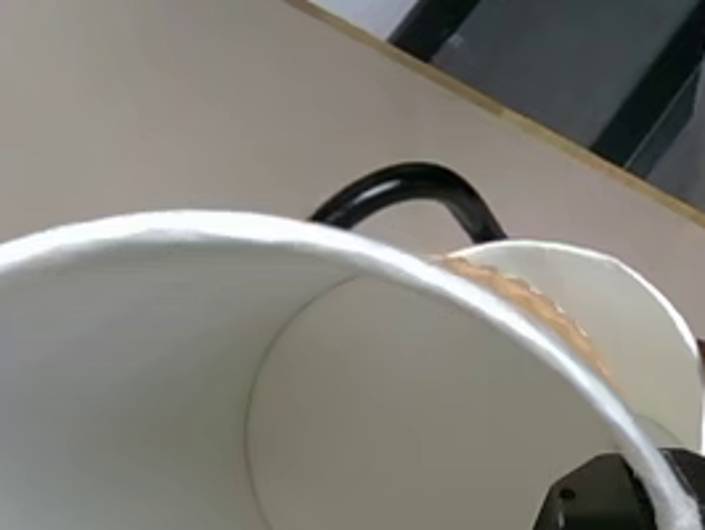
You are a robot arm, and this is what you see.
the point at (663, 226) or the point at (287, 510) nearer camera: the point at (287, 510)
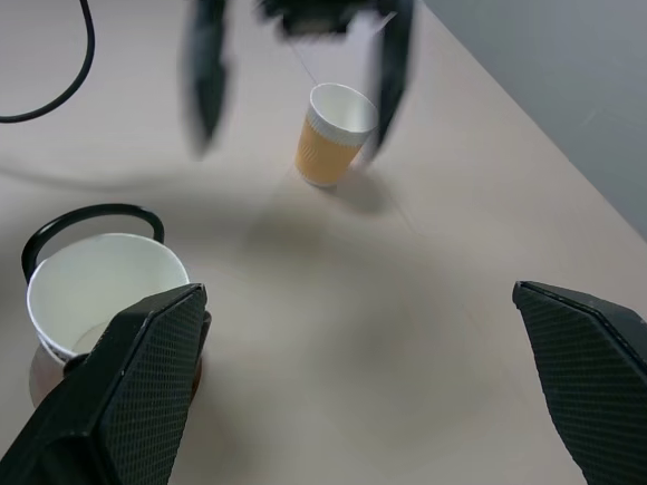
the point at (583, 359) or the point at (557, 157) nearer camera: the point at (583, 359)
